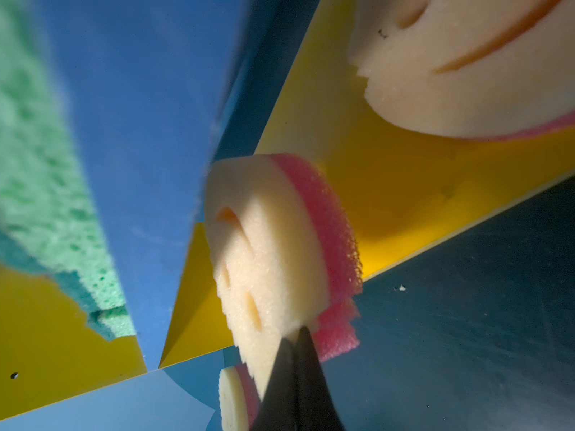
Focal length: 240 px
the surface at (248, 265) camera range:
10.0 cm
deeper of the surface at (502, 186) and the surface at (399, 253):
the surface at (399, 253)
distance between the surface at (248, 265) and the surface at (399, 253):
9.4 cm
